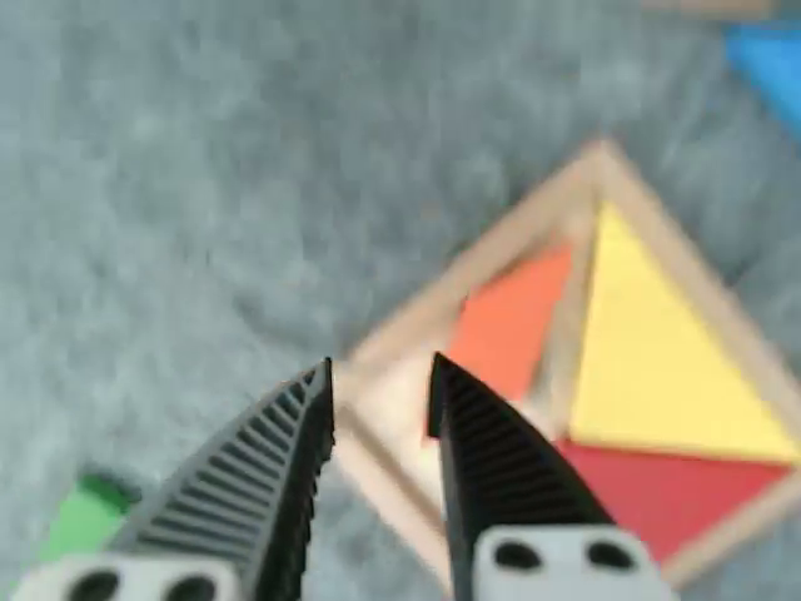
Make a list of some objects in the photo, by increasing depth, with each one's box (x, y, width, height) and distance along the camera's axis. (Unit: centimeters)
- blue triangle block: [727, 21, 74, 117], 14.8 cm
- yellow triangle block: [569, 204, 232, 258], 16.8 cm
- wooden puzzle tray: [335, 141, 466, 447], 16.8 cm
- red triangle block: [446, 245, 125, 156], 16.9 cm
- red triangle block: [557, 441, 234, 121], 17.2 cm
- light brown wooden object: [337, 141, 464, 446], 18.3 cm
- green block: [39, 476, 91, 85], 19.0 cm

